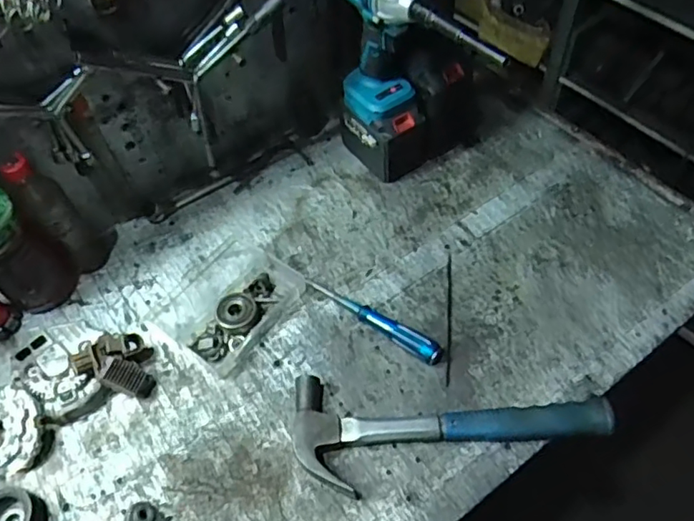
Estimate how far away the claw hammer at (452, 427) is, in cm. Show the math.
Edges: (295, 407), (613, 431)
True span across the view ≈ 33.2 cm
Apparent span = √((613 - 295)² + (431 - 407)²) = 319 px
Focal length ≈ 570 px
Distance from the camera = focal length × true span / apparent span = 570 × 33.2 / 319 = 59.3 cm
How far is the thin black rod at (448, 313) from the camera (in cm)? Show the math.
Edges: (450, 254), (447, 387)
True span across the view ≈ 16.3 cm
Apparent span = √((450 - 447)² + (387 - 254)²) = 133 px
Distance from the camera = focal length × true span / apparent span = 570 × 16.3 / 133 = 69.9 cm
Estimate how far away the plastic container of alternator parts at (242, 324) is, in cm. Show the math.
Edges: (277, 258), (187, 349)
True span across the view ≈ 16.1 cm
Apparent span = √((277 - 187)² + (349 - 258)²) = 128 px
Distance from the camera = focal length × true span / apparent span = 570 × 16.1 / 128 = 71.7 cm
